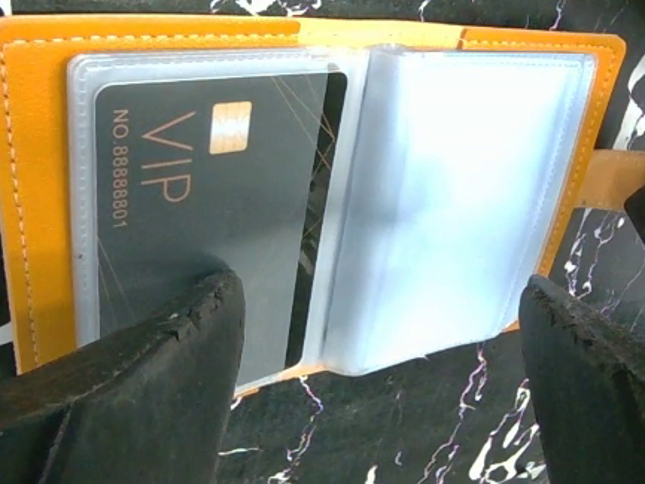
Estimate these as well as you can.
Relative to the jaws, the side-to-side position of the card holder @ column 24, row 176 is 6.1 cm left.
